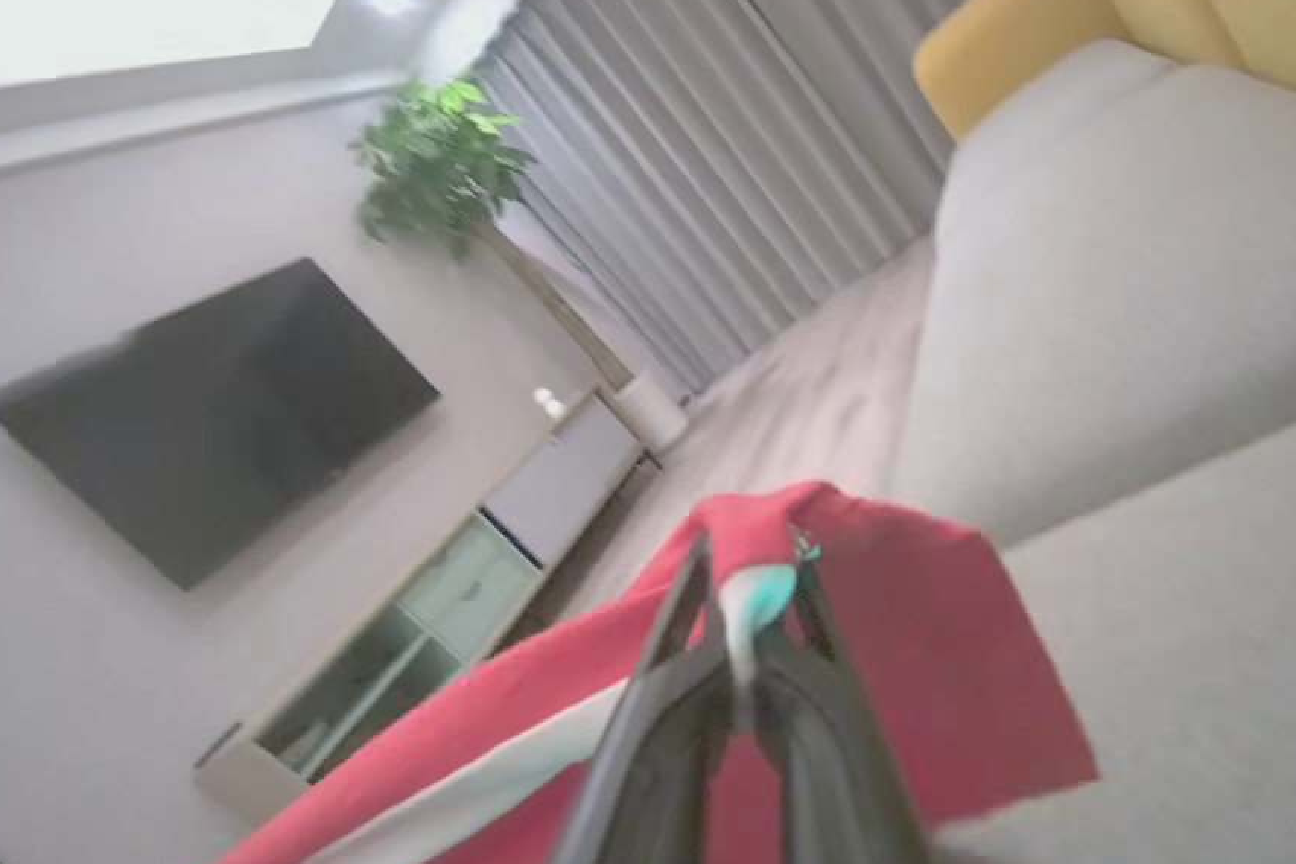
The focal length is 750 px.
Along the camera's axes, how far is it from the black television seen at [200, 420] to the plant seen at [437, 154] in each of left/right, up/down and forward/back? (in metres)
right 0.348 meters, up 1.272 meters, forward 0.980 meters
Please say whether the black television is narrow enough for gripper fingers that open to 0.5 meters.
no
